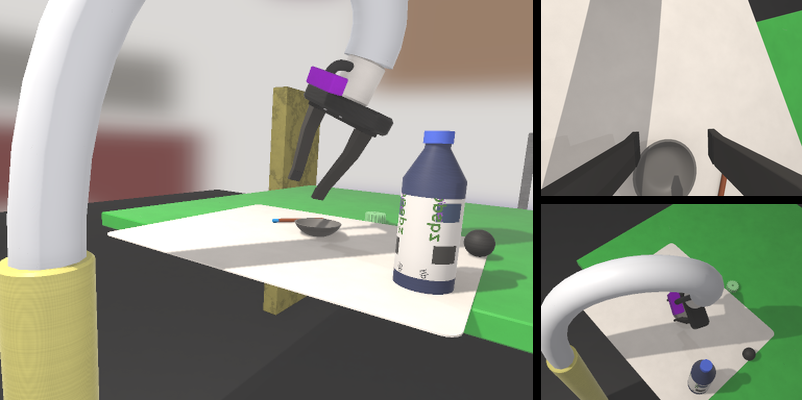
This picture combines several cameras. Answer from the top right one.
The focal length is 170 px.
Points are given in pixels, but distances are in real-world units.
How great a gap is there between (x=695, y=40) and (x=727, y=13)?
0.082m

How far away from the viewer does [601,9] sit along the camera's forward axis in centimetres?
21.8

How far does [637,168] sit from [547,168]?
9.3cm

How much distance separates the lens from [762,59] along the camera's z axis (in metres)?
0.307

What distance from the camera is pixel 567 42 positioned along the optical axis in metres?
0.201

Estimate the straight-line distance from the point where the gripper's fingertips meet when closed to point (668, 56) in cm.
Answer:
13.6

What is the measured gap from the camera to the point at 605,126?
0.207m

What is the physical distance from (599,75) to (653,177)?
0.141 meters

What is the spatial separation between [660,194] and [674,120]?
9.3 cm

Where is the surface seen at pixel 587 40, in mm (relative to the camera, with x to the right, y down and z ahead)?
(-101, -68, 209)

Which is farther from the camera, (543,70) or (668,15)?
(668,15)

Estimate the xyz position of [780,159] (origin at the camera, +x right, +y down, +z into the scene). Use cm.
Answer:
(18.7, 10.6, 30.0)

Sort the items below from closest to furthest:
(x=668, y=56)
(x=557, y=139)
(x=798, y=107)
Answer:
(x=557, y=139) < (x=668, y=56) < (x=798, y=107)

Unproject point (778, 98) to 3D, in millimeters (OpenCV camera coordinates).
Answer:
(192, 1, 312)

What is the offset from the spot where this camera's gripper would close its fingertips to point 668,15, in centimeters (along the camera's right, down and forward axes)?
(-0.6, -15.7, 10.1)

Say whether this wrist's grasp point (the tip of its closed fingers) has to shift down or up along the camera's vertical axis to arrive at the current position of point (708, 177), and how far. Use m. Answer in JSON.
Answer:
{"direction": "down", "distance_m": 0.074}

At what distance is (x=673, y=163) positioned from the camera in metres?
0.228

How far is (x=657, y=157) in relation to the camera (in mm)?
221

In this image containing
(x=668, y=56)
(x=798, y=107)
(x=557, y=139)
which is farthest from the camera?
(x=798, y=107)

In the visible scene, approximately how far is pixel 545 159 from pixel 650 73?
0.496 ft

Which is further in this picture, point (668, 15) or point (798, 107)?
point (798, 107)

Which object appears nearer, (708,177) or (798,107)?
(708,177)

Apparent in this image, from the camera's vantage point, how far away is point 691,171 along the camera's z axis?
0.729ft

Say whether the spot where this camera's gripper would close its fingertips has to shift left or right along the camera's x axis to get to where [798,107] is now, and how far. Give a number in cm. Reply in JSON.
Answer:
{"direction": "right", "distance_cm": 23.8}

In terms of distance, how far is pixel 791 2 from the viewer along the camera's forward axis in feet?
4.929

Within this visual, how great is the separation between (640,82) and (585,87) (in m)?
0.065

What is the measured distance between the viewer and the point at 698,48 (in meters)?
0.263
